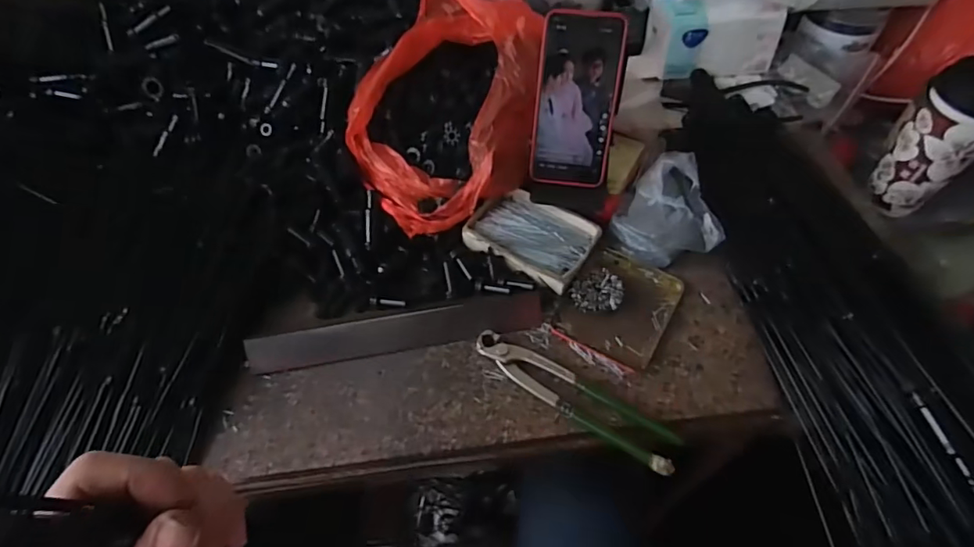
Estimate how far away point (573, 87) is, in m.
0.52
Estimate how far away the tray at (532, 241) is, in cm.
56.0
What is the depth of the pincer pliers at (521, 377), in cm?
47.7
